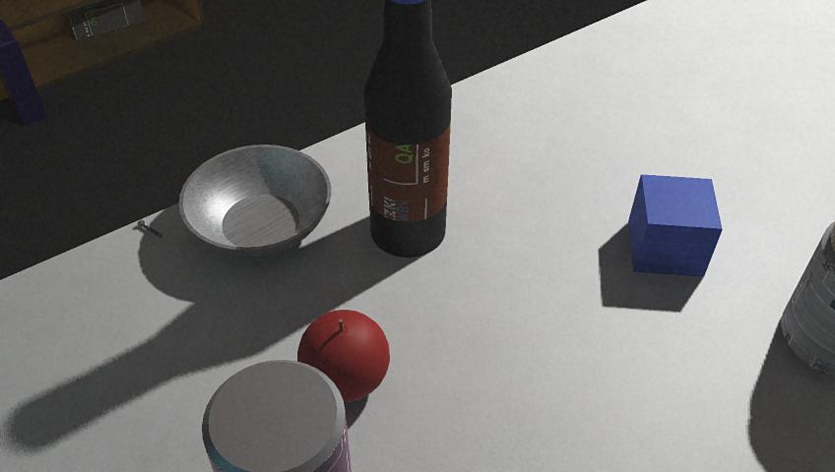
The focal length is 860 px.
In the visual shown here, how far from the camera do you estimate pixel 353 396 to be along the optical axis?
55.0cm

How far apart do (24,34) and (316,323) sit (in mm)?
1772

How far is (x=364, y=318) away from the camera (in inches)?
22.08

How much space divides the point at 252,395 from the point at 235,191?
0.28 meters

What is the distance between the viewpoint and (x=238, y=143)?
1811mm

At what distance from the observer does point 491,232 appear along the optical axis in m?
0.68

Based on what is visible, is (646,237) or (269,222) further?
(269,222)

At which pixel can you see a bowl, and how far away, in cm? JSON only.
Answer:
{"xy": [255, 200], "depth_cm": 70.0}

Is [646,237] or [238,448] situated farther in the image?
[646,237]

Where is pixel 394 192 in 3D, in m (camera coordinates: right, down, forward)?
(-0.017, -0.031, 0.615)

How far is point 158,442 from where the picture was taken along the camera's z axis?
1.819ft

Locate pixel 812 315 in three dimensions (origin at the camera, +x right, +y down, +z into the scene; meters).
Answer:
(0.263, 0.053, 0.570)

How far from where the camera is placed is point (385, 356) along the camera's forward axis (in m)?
0.56

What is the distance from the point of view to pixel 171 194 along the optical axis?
5.593 ft

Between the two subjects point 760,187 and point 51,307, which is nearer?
point 51,307

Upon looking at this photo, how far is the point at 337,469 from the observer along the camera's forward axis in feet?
1.48

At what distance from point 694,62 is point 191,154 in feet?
3.94

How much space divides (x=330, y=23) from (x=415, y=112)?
1635mm
